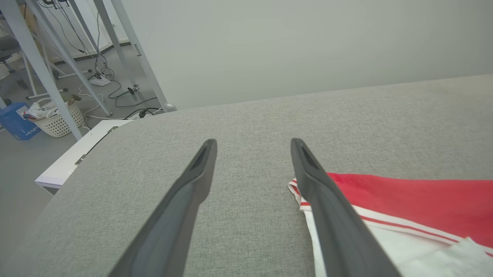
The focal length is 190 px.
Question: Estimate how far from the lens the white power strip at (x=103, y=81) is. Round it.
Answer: I'd say 165 cm.

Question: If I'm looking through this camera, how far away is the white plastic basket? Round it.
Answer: Depth: 107 cm.

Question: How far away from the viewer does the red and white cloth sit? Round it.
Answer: 16 cm.

